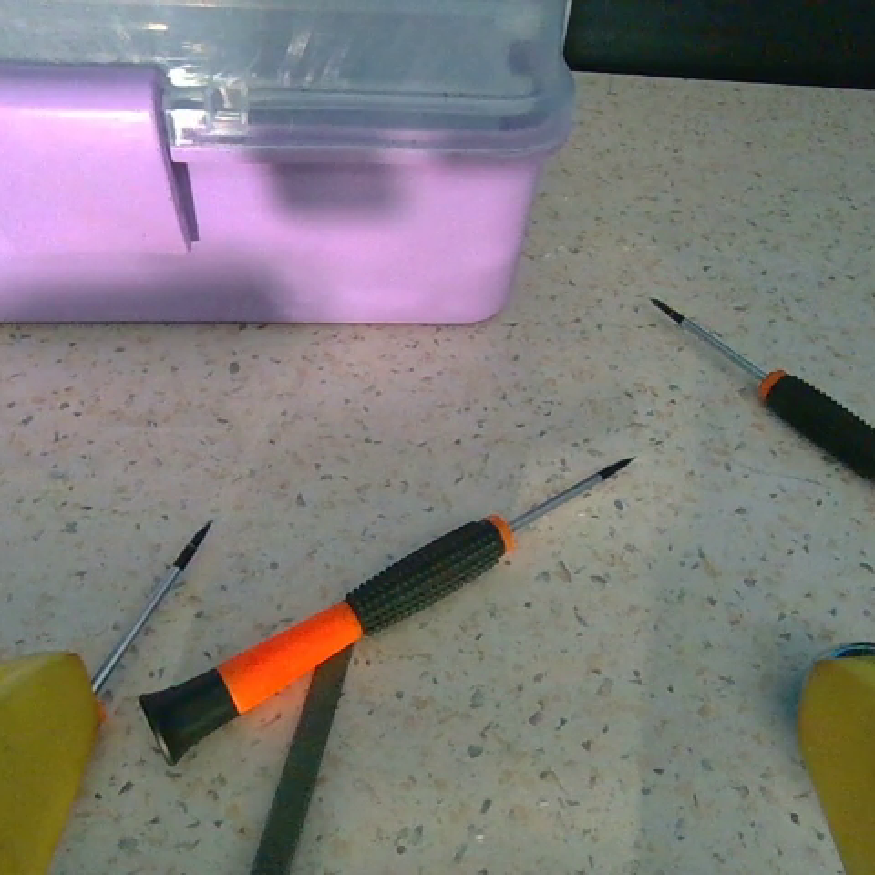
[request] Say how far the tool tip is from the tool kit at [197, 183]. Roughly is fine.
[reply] ~16cm
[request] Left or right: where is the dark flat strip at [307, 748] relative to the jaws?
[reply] left
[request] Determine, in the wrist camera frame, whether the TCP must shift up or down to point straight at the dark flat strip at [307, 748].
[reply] down
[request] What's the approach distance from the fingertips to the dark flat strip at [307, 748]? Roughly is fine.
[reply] ~4cm
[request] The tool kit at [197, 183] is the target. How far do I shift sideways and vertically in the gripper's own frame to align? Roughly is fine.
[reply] left 7cm, then up 5cm
